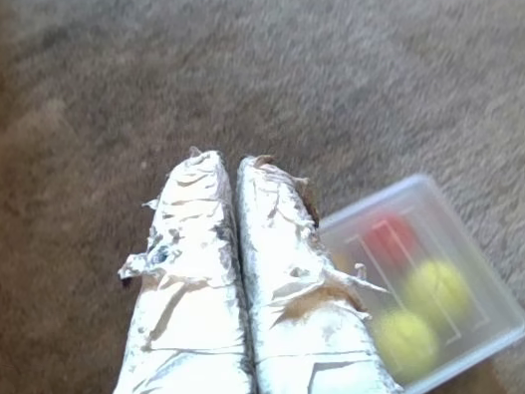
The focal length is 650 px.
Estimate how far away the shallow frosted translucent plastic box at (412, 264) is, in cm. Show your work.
Physical span ~ 18.4 cm
Edges: (372, 194), (471, 367)
Span in pixels = sqrt((471 - 372)**2 + (367 - 194)**2) = 199 px
Distance from the camera = focal length * physical span / span in pixels = 650 * 18.4 / 199 = 60.1 cm
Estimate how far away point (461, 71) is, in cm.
78.2
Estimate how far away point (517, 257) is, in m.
0.702
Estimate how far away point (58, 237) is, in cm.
70.2
